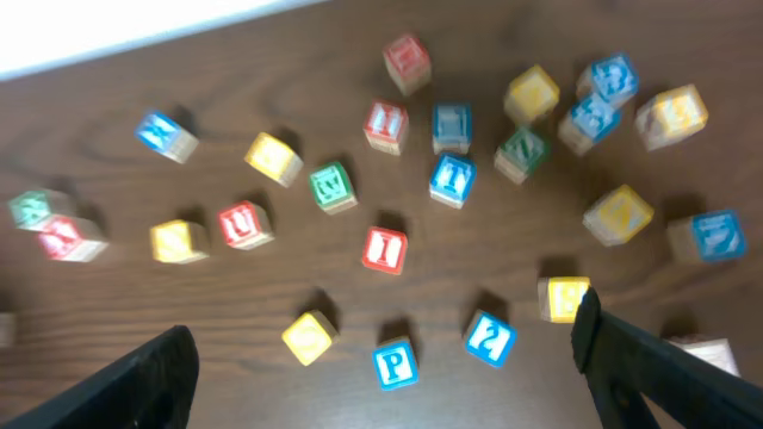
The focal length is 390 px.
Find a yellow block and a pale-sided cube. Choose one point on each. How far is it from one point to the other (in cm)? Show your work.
Yellow block: pixel (568, 287), depth: about 28.9 cm
Pale-sided cube: pixel (671, 117), depth: about 30.2 cm
Difference in the image plane: about 15.9 cm
Depth difference = 30.2 - 28.9 = 1.3 cm
Total distance = sqrt(difference in the image plane^2 + depth difference^2) = sqrt(15.9^2 + 1.3^2) = 16.0 cm
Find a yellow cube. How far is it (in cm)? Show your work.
Location: (271, 156)
Opposite edges: (265, 173), (284, 143)
Size in the image = sqrt((284 - 265)^2 + (173 - 143)^2) = 36 px
True size: about 3.1 cm
Depth = focal length * true size / size in the image = 390 * 3.1 / 36 = 33.6 cm
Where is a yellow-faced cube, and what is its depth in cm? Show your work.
Location: (308, 335)
Opposite edges: (296, 322), (324, 351)
Size in the image = sqrt((324 - 296)^2 + (351 - 322)^2) = 40 px
True size: about 3.2 cm
Depth = focal length * true size / size in the image = 390 * 3.2 / 40 = 31.2 cm
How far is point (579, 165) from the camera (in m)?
0.334
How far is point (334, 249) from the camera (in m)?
0.347
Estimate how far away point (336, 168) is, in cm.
32.8
